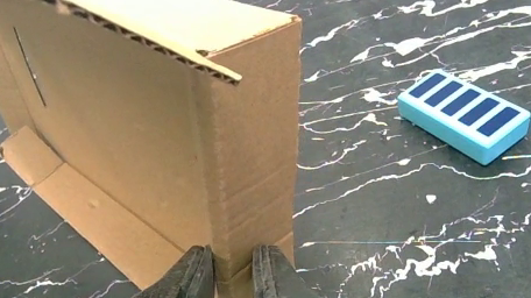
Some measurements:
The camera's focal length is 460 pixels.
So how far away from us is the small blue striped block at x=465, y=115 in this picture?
21.9 cm
